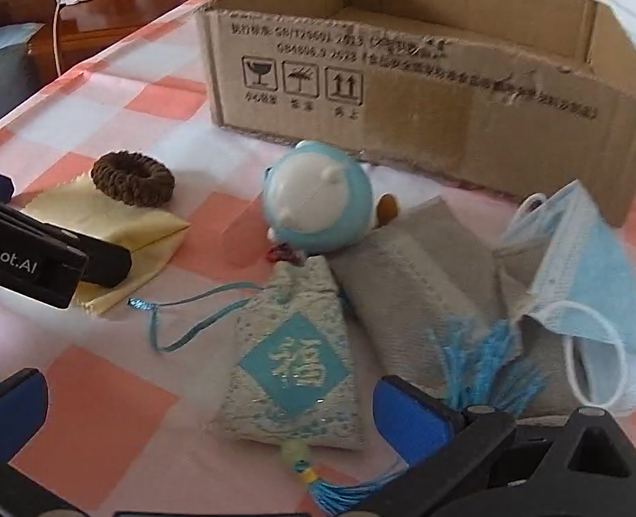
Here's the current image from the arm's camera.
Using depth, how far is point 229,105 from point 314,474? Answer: 21.7cm
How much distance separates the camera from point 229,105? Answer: 28.7cm
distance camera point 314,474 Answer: 14.6cm
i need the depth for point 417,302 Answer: 18.0cm
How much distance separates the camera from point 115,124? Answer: 31.2cm
